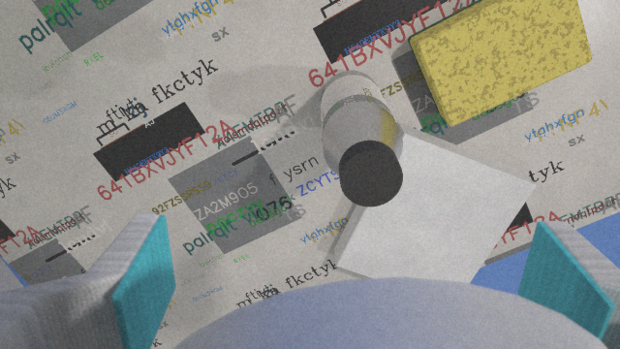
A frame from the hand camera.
Operator: Which has the larger depth value, the bottle at (360, 139) or the sponge at (498, 52)? Tell me briefly.
Robot: The sponge, it's more distant.
Operator: Guess how far the box at (435, 214) is from the lens. [metres] Tell me briefly.
Robot: It's 0.346 meters away.
Operator: What's the camera's distance to the spot at (139, 163), in metres? Tell me briefly.
Robot: 0.359 meters.
Operator: Distance of the spot at (418, 152) from the lens, in metres? Tell me briefly.
Robot: Depth: 0.324 meters.
Operator: Tell me: the spot at (276, 280) or the spot at (606, 132), which is nearer the camera? Tell me briefly.
Robot: Pretty sure it's the spot at (606, 132).
Operator: Could you estimate how far the spot at (520, 206) is from the camera, in metres? Tell me briefly.
Robot: I'd estimate 0.342 meters.
Operator: What's the z-distance of the spot at (491, 127) from the camera, in metres? Tell me briefly.
Robot: Around 0.343 meters.
